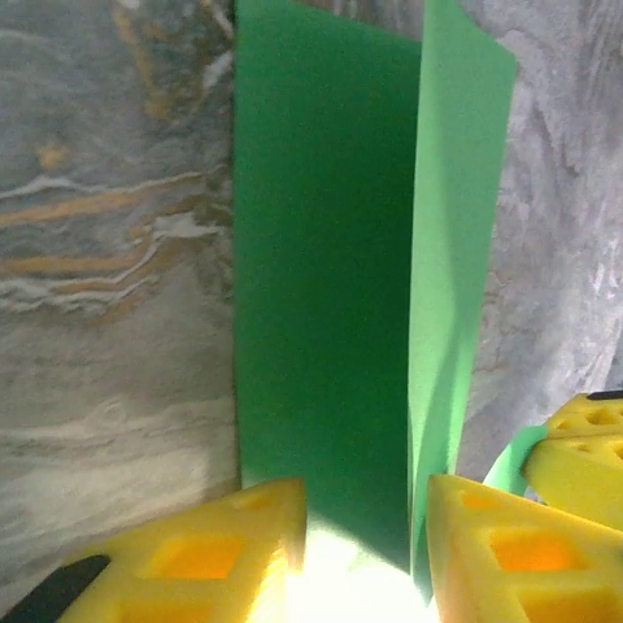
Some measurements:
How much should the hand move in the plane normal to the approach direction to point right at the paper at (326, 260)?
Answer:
left 6 mm, then up 44 mm
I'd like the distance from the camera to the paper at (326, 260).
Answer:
82 mm
